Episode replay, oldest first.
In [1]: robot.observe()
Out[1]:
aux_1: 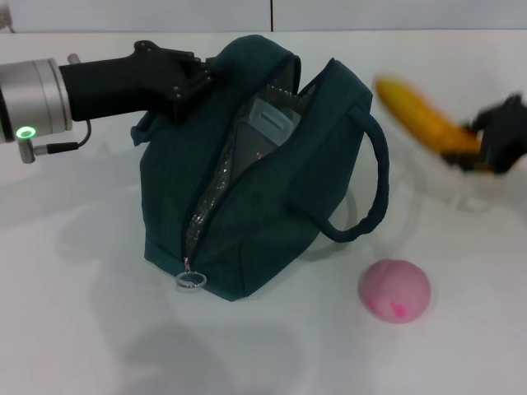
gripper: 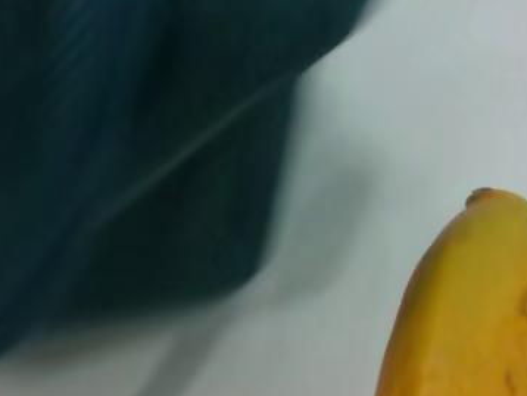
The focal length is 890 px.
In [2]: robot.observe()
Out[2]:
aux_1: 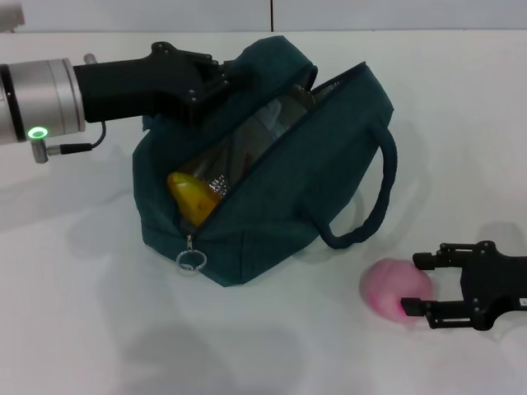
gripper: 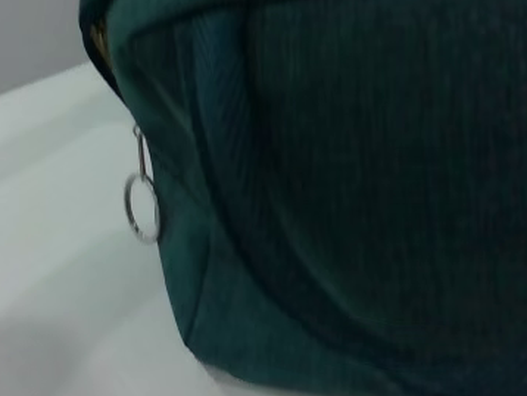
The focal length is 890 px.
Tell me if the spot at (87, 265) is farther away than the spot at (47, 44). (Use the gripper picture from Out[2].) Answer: No.
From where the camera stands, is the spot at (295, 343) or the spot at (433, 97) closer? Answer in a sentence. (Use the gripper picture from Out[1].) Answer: Comparing the spot at (295, 343) and the spot at (433, 97), the smaller distance from the camera belongs to the spot at (295, 343).
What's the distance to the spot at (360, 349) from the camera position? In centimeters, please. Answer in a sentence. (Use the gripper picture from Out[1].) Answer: The camera depth at the spot at (360, 349) is 33.0 cm.
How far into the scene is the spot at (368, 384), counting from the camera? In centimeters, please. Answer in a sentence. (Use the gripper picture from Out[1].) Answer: The spot at (368, 384) has a depth from the camera of 32.2 cm.
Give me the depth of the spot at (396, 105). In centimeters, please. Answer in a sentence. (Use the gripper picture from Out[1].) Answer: Along the camera's viewing axis, the spot at (396, 105) is 40.0 cm out.
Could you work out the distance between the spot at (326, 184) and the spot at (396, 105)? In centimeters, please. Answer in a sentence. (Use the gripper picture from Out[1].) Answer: The spot at (396, 105) lies at a distance from the spot at (326, 184) of about 5.5 cm.
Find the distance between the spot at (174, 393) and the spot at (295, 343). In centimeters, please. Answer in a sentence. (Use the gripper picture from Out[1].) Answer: The direct distance between the spot at (174, 393) and the spot at (295, 343) works out to 4.9 cm.
